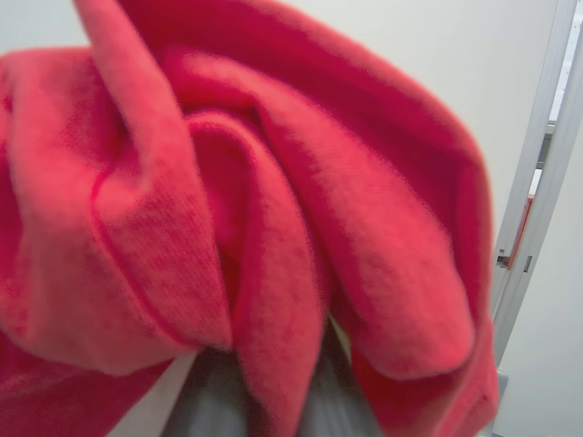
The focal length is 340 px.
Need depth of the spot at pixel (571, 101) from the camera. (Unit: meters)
Looks like 0.661 metres.
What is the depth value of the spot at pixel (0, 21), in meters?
It's about 0.613 metres away.
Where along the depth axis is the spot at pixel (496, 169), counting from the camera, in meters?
It's roughly 0.713 metres from the lens.
